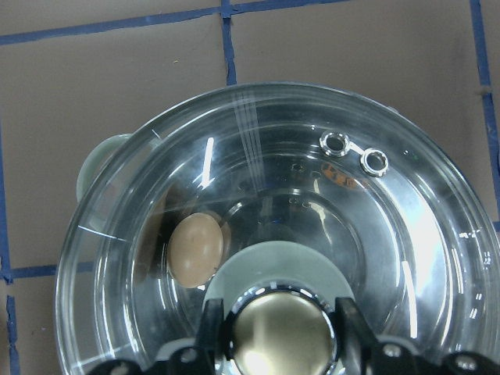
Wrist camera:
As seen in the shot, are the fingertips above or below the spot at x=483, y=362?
Above
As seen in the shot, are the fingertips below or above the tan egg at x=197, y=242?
Below
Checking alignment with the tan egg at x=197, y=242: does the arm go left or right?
Left
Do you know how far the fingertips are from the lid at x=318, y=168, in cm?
Roughly 11.4 cm
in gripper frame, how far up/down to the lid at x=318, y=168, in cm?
6.1 cm up
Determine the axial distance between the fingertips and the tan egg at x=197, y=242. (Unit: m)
Roughly 0.108 m
